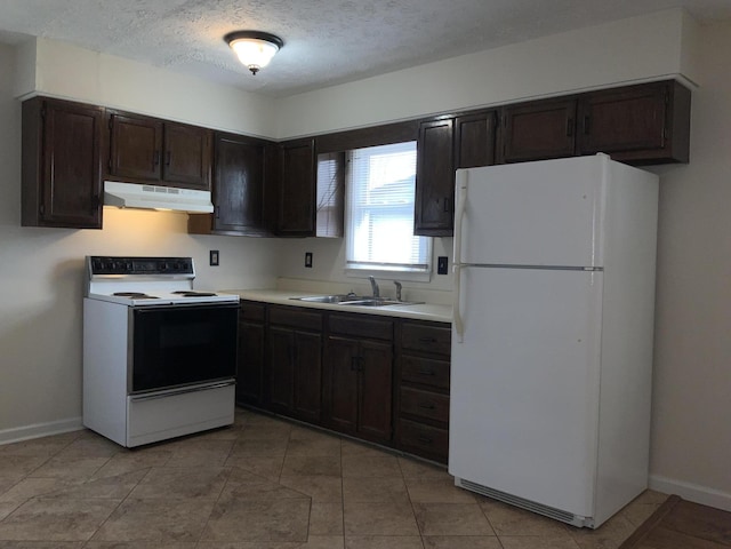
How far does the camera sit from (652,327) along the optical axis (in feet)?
10.2

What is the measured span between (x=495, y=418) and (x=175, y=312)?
6.44 ft

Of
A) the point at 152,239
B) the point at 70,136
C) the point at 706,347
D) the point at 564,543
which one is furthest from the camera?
the point at 152,239

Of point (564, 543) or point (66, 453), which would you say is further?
point (66, 453)

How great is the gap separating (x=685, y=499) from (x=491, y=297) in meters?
1.41

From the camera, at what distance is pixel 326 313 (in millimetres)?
3832

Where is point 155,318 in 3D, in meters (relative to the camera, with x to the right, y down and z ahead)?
(-1.22, 0.26, 3.56)

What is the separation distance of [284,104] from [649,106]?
2.71 metres

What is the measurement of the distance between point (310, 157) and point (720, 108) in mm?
2623

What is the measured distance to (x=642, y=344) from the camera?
2.98m

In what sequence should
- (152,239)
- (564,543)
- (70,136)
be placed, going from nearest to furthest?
(564,543)
(70,136)
(152,239)

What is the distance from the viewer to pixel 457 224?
2982 mm

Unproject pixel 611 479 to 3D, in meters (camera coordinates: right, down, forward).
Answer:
(1.11, 0.93, 2.76)

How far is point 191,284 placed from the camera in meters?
4.41

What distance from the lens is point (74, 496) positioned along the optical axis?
289cm

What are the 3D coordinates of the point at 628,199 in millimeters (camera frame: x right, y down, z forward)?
(1186, -337, 2752)

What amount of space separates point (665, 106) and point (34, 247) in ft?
11.7

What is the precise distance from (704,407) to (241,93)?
11.8ft

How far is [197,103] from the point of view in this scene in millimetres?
4219

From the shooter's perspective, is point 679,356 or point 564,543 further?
point 679,356

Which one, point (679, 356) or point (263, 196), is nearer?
point (679, 356)

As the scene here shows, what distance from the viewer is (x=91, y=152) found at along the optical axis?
3.68 meters

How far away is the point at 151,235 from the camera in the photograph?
167 inches
